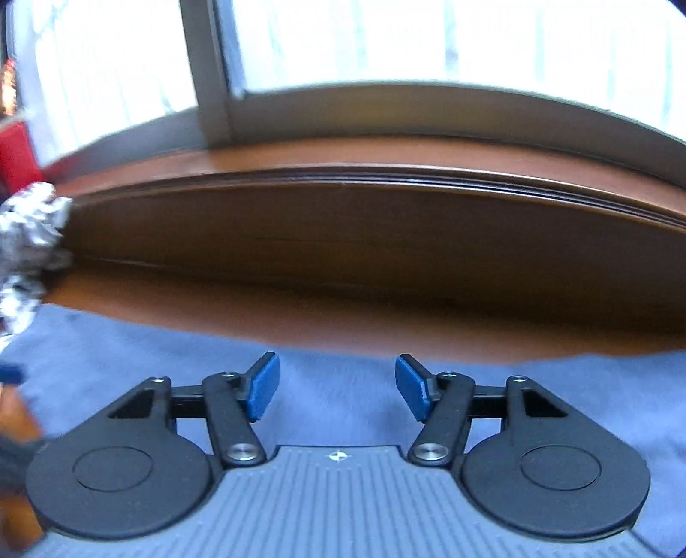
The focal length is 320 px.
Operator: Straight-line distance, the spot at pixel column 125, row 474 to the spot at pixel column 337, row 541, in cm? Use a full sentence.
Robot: The distance separating the spot at pixel column 125, row 474 and the spot at pixel column 337, row 541 is roughly 4.3 cm.
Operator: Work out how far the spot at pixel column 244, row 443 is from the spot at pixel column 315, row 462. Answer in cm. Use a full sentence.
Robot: The vector from the spot at pixel column 244, row 443 to the spot at pixel column 315, row 462 has a length of 1.7 cm.
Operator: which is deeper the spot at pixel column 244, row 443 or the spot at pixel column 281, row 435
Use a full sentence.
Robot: Comparing the spot at pixel column 281, row 435 and the spot at pixel column 244, row 443, the more distant object is the spot at pixel column 281, row 435.
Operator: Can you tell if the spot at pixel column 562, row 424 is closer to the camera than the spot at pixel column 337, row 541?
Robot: No.
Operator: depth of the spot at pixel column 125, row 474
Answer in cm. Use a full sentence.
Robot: Relative to the camera, the spot at pixel column 125, row 474 sits at a depth of 4.4 cm.
